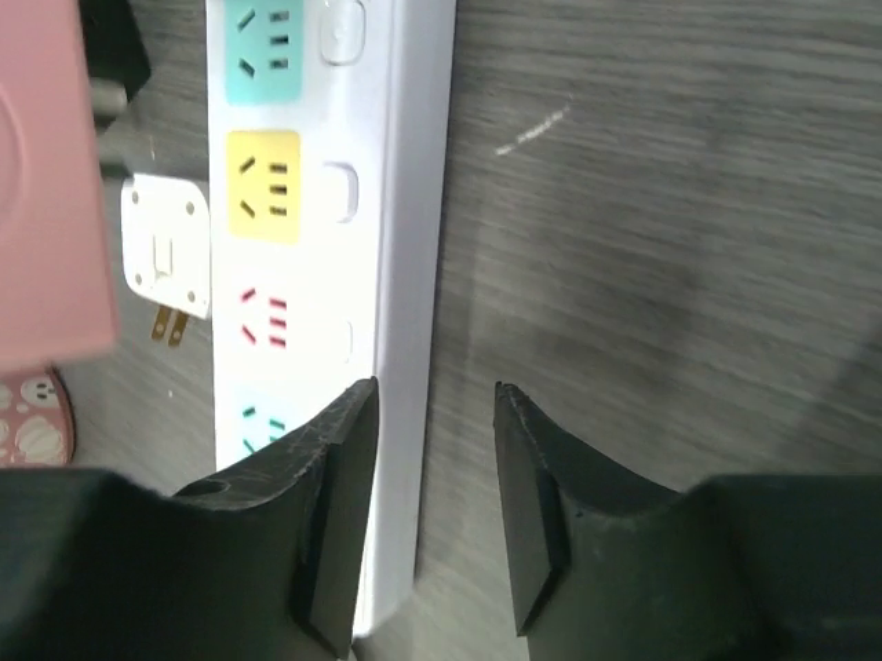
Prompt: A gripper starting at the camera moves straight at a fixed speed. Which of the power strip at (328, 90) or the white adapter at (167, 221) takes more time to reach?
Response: the white adapter

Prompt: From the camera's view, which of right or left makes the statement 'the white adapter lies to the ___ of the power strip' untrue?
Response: right

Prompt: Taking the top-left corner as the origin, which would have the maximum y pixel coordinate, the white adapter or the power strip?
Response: the white adapter

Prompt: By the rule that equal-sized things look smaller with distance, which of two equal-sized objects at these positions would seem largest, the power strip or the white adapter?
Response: the power strip

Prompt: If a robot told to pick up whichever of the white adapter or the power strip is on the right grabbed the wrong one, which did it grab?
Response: the white adapter

